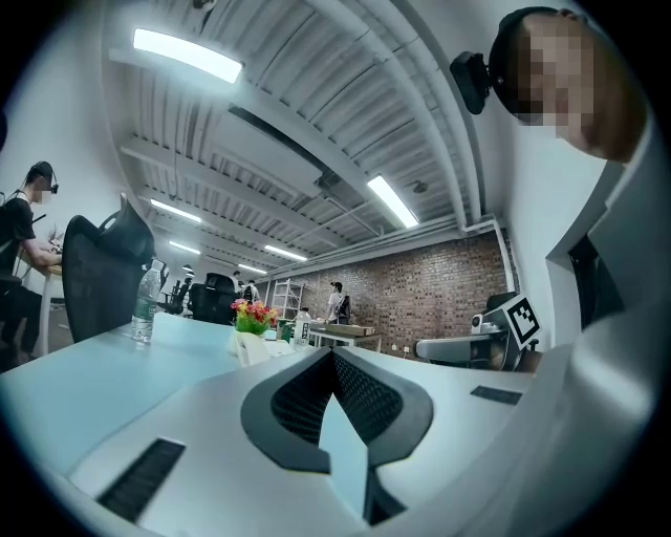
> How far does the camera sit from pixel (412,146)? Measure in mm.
About 1631 millimeters.
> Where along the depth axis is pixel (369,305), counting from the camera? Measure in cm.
About 373.5 centimeters.
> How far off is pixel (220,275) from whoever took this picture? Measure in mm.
About 1264 millimeters.
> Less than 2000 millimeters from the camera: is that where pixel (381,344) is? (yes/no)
No.
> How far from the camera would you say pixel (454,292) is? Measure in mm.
About 2579 millimeters.
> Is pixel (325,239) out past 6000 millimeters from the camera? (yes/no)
No.
